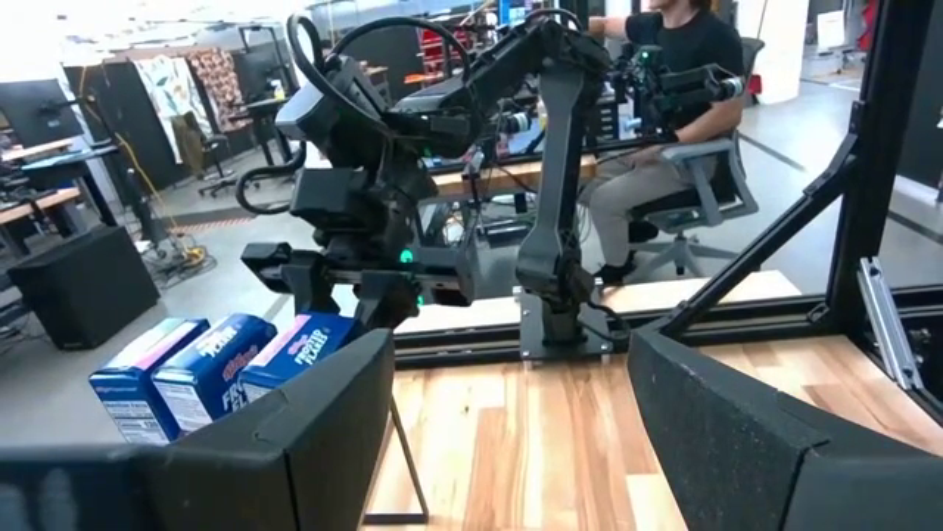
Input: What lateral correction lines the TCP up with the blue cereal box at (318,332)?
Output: 11.4 cm to the left.
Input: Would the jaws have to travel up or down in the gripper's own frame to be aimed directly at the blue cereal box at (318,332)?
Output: Down.
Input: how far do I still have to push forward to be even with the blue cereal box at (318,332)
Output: Roughly 18.7 cm.
